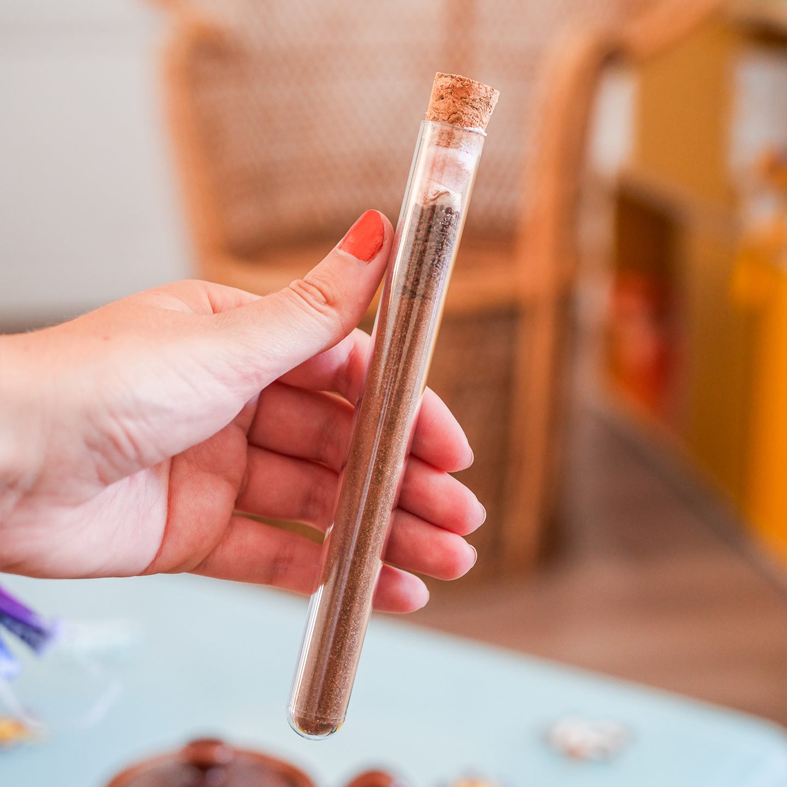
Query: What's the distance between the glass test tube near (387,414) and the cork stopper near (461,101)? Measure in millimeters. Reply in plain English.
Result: The real-world distance between the glass test tube near (387,414) and the cork stopper near (461,101) is approximately 77 mm.
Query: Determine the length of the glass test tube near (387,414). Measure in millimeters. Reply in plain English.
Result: At full length, the glass test tube near (387,414) measures close to 165 mm.
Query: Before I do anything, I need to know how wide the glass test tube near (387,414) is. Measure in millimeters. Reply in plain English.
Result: The breadth of the glass test tube near (387,414) is about 13 mm.
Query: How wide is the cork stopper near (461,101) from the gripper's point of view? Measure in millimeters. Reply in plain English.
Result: For the cork stopper near (461,101), the width is 15 mm.
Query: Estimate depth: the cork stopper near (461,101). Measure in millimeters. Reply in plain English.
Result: From the lens, the cork stopper near (461,101) is about 348 mm away.
